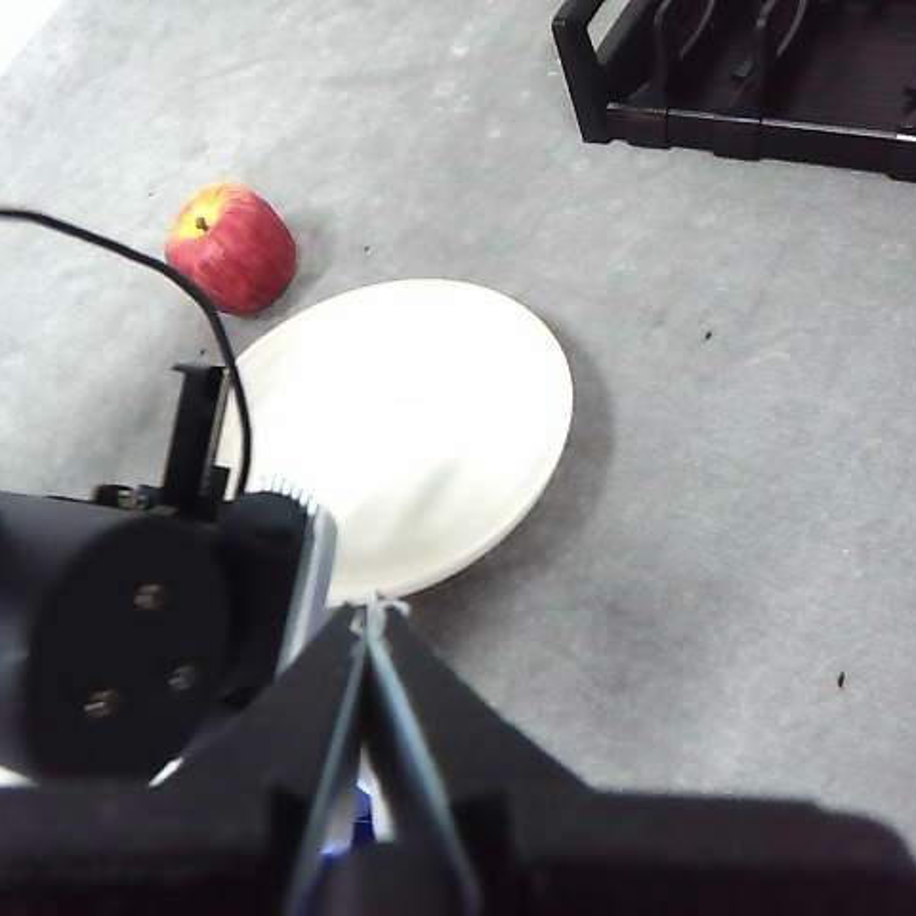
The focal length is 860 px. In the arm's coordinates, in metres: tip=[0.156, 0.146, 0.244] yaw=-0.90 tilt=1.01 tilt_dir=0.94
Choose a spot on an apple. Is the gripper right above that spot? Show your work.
Apple: pixel (229, 243)
Spot straight below the gripper: (620, 863)
Error right in the picture ≈ -0.163 m
Error up in the picture ≈ 0.322 m
Picture right, in the arm's axes = (cos(yaw), sin(yaw)) = (cos(-0.90), sin(-0.90)) = (0.622, -0.783)
Picture up, in the arm's axes = (-sin(yaw), cos(yaw)) = (0.783, 0.622)
Move = error right * picture right + error up * picture up = -0.163 * (0.622, -0.783) + 0.322 * (0.783, 0.622) = (0.151, 0.328) m
New position = tip + move = (0.156, 0.146) + (0.151, 0.328) = (0.307, 0.474) m
Distance to move = sqrt(0.151^2 + 0.328^2) = 0.361 m
Lined up (within 0.02 m)? 0.361 >= 0.02, so no
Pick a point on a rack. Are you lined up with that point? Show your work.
Rack: pixel (852, 84)
Spot straight below the gripper: (620, 863)
Error right in the picture ≈ 0.168 m
Error up in the picture ≈ 0.343 m
Picture right, in the arm's axes = (cos(yaw), sin(yaw)) = (cos(-0.90), sin(-0.90)) = (0.622, -0.783)
Picture up, in the arm's axes = (-sin(yaw), cos(yaw)) = (0.783, 0.622)
Move = error right * picture right + error up * picture up = 0.168 * (0.622, -0.783) + 0.343 * (0.783, 0.622) = (0.373, 0.082) m
New position = tip + move = (0.156, 0.146) + (0.373, 0.082) = (0.529, 0.228) m
Distance to move = sqrt(0.373^2 + 0.082^2) = 0.382 m
Lined up (within 0.02 m)? 0.382 >= 0.02, so no
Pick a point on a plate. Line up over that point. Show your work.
Plate: pixel (411, 401)
Spot straight below the gripper: (620, 863)
Error right in the picture ≈ -0.075 m
Error up in the picture ≈ 0.226 m
Picture right, in the arm's axes = (cos(yaw), sin(yaw)) = (cos(-0.90), sin(-0.90)) = (0.622, -0.783)
Picture up, in the arm's axes = (-sin(yaw), cos(yaw)) = (0.783, 0.622)
Move = error right * picture right + error up * picture up = -0.075 * (0.622, -0.783) + 0.226 * (0.783, 0.622) = (0.130, 0.199) m
New position = tip + move = (0.156, 0.146) + (0.130, 0.199) = (0.286, 0.345) m
Distance to move = sqrt(0.130^2 + 0.199^2) = 0.238 m
Lined up before the move (within 0.02 m)? 0.238 >= 0.02, so no
